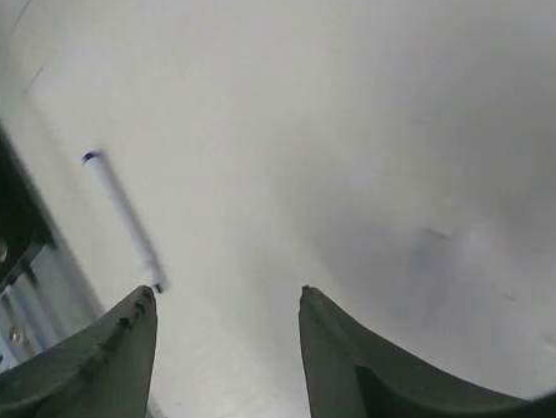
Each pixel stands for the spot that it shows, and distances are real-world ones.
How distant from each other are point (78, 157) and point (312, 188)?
0.482ft

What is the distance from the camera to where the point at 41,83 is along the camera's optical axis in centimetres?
28.9

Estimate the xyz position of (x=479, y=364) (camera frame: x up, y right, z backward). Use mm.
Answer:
(-56, 72, -179)

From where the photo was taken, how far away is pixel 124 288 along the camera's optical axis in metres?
0.256

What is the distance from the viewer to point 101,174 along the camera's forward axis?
0.264 meters

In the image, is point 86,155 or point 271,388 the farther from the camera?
point 86,155

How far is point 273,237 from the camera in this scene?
217 mm

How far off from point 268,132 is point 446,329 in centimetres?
10.9

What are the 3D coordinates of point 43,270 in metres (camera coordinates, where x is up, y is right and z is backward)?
(-0.038, -0.145, -0.287)

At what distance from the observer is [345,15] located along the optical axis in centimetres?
20.5

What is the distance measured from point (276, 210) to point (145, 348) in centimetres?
10.5

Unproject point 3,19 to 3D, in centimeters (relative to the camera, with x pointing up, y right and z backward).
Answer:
(12.4, -17.9, -30.8)

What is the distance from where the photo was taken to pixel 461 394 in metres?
0.071

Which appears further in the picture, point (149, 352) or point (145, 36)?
point (145, 36)

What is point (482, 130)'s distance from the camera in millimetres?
181

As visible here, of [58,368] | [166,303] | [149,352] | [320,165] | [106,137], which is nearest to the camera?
[58,368]

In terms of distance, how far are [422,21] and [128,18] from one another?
0.500ft

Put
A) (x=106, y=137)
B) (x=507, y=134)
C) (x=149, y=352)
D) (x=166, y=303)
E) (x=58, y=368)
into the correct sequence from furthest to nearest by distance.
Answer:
(x=106, y=137), (x=166, y=303), (x=507, y=134), (x=149, y=352), (x=58, y=368)

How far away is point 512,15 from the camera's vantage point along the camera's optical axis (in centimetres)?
17.8

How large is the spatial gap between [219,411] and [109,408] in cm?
15.2

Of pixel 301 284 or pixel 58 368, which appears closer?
pixel 58 368

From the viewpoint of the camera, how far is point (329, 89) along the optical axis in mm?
207

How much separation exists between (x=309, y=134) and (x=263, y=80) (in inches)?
1.34
